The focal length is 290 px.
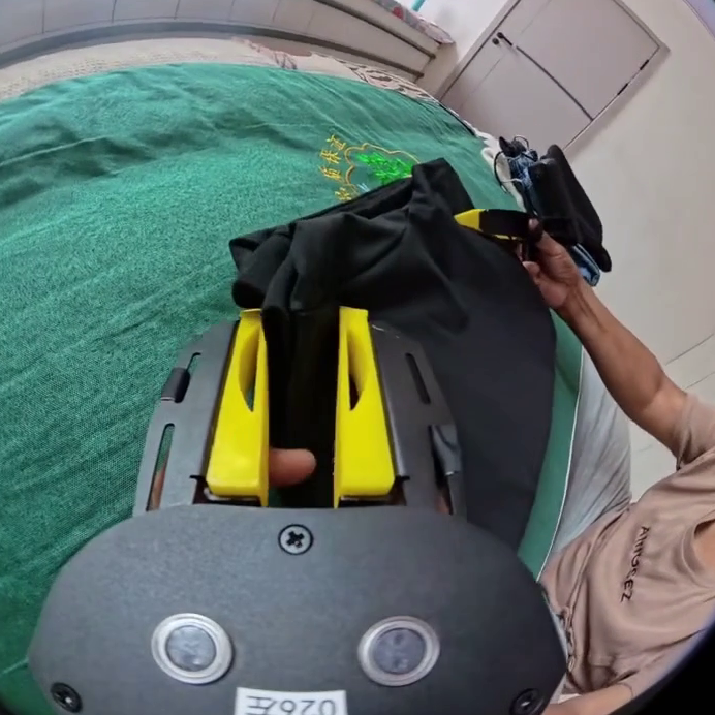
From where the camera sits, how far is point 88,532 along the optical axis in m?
0.098

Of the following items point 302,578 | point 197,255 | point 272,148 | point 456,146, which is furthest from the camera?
point 456,146

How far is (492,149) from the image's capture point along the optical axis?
0.767 metres

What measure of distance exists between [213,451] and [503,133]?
3056 mm

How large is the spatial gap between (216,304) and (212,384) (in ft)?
0.399

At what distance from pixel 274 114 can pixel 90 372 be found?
1.267 ft

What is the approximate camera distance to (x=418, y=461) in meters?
0.075

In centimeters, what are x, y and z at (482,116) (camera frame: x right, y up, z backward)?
(124.5, 208.4, -195.5)

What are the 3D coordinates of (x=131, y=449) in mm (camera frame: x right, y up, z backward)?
(-123, -57, -128)

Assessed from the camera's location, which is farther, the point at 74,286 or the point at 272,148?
the point at 272,148

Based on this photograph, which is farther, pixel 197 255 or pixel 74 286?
pixel 197 255

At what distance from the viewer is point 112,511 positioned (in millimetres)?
110

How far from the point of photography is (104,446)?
119 mm

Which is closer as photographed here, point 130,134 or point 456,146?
point 130,134

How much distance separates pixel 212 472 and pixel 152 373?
0.121 m

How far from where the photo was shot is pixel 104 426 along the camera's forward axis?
4.80 inches

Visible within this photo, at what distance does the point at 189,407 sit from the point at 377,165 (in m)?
0.435

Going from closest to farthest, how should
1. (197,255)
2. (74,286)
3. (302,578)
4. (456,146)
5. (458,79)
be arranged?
(302,578), (74,286), (197,255), (456,146), (458,79)

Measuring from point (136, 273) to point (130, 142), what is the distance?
0.166 metres

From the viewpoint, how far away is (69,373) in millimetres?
116

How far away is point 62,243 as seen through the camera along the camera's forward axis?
125 millimetres

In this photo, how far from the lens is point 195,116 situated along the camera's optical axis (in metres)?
0.222

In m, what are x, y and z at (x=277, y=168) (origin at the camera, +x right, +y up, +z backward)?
(-0.083, 0.207, -0.268)
